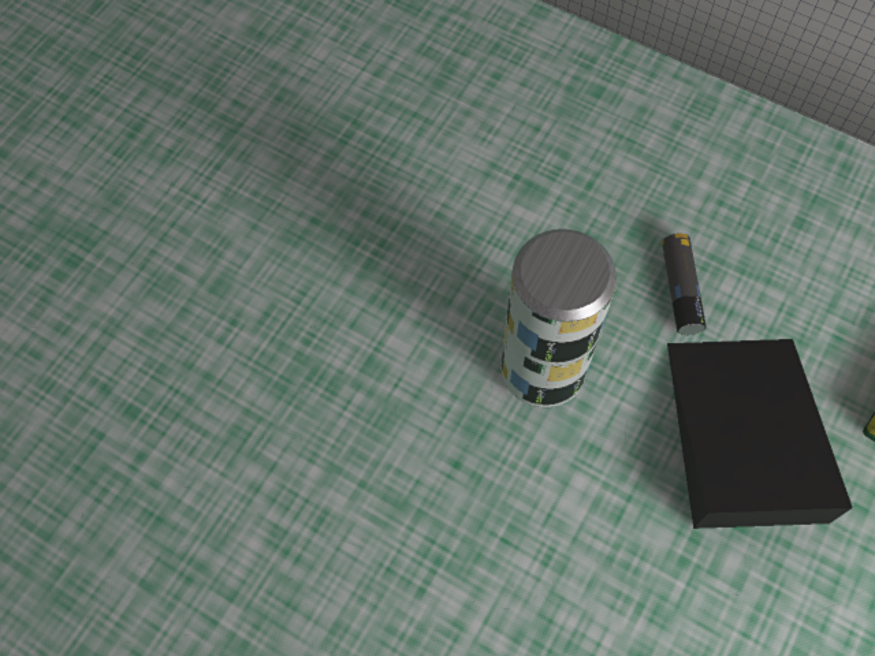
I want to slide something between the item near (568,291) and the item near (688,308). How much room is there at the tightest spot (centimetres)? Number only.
6.1

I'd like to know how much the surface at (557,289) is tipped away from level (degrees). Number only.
0

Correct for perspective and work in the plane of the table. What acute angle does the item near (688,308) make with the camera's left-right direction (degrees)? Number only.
87

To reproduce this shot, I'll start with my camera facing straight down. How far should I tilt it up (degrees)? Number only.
25

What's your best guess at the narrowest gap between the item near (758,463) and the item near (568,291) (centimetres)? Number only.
5.4

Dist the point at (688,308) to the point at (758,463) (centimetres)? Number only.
10.8

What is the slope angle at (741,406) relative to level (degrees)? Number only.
17

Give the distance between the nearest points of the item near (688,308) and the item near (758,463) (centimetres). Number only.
0.5

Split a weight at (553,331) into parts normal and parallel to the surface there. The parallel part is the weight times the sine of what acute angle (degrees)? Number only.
90

